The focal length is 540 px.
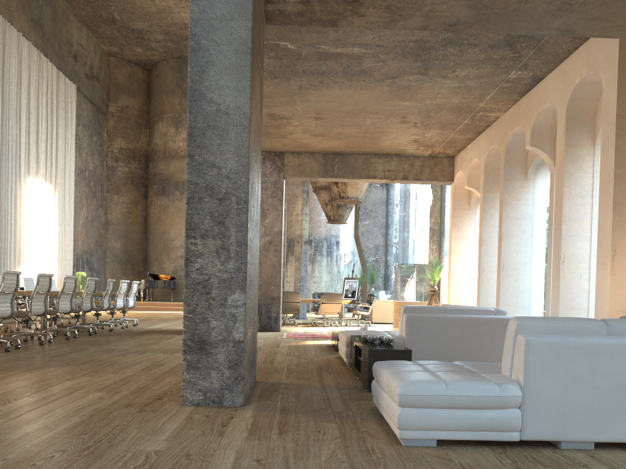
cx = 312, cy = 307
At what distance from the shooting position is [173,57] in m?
24.6

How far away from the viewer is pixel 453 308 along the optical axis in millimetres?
6341

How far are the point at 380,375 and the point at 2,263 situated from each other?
15.8 m

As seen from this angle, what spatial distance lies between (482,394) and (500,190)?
6767 mm

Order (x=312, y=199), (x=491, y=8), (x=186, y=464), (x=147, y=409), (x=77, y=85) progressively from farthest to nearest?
(x=312, y=199), (x=77, y=85), (x=491, y=8), (x=147, y=409), (x=186, y=464)

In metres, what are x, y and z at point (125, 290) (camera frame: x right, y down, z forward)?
(-3.99, -0.35, 11.41)

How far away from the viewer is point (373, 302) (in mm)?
14477

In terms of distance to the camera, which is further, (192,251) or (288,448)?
(192,251)

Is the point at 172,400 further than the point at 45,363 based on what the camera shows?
No

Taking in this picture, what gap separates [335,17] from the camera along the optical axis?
4.72m

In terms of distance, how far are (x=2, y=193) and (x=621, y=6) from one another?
642 inches

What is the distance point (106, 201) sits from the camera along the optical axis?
24817 millimetres

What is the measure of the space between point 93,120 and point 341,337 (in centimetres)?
2081

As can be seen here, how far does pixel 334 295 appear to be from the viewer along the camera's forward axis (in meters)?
13.7

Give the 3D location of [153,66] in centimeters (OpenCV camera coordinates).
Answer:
(-758, -1145, 2558)

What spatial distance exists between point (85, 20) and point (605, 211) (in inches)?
885

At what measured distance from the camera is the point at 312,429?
3.25 m

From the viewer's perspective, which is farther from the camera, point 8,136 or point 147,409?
point 8,136

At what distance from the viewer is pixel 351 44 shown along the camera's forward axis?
6480 mm

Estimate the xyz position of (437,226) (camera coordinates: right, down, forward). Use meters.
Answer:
(3.67, -2.37, 15.85)

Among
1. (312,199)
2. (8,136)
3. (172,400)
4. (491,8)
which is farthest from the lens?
(312,199)

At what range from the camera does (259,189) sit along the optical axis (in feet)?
15.7

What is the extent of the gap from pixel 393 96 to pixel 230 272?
217 inches
